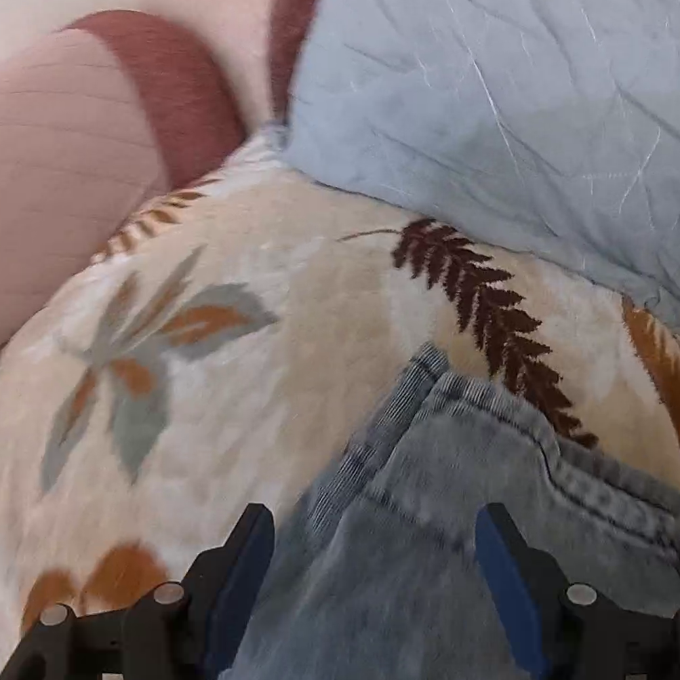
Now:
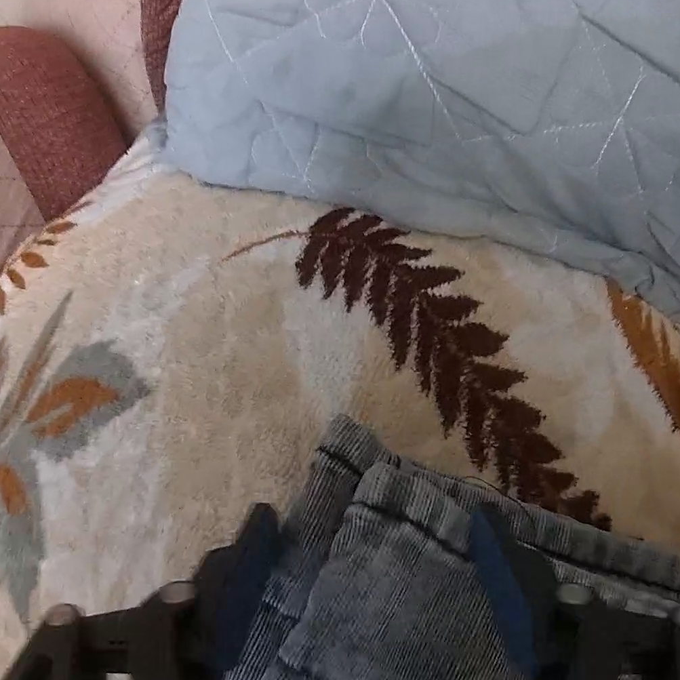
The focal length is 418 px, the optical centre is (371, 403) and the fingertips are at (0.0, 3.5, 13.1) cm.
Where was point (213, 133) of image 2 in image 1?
[331, 144]
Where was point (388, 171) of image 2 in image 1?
[464, 194]
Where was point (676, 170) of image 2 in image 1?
out of view
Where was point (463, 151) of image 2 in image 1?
[521, 185]
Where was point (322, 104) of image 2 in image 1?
[421, 137]
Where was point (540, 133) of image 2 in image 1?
[579, 178]
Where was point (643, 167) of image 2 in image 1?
[655, 210]
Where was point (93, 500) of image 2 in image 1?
[220, 388]
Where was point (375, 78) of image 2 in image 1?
[463, 122]
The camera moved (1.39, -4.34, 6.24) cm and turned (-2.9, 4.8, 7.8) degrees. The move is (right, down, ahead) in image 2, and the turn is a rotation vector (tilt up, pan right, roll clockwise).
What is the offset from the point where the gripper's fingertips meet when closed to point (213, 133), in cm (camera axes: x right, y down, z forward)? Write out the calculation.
Match in image 1: (331, 144)
Lens distortion: too large to triangulate
Depth by eye ≈ 22.0 cm
Right of the camera ≈ -10.5 cm
Down from the camera ≈ -17.9 cm
Offset = (right, down, depth) − fingertips = (-10.5, -17.9, 22.0) − (0.0, 3.5, 13.1) = (-10.5, -21.4, 8.9) cm
Between the fingers? no
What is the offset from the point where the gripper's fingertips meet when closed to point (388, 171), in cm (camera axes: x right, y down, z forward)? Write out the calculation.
Match in image 1: (464, 194)
Lens distortion: too large to triangulate
Depth by eye ≈ 20.9 cm
Right of the camera ≈ 1.0 cm
Down from the camera ≈ -13.0 cm
Offset = (right, down, depth) − fingertips = (1.0, -13.0, 20.9) − (0.0, 3.5, 13.1) = (1.0, -16.5, 7.8) cm
Between the fingers? no
